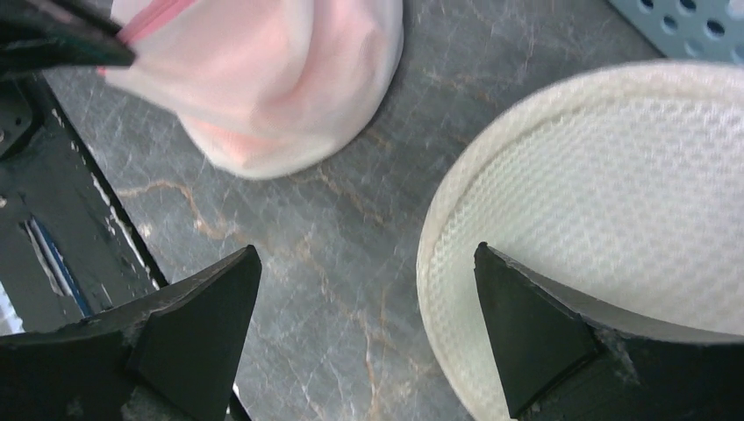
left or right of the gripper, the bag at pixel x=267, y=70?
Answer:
left
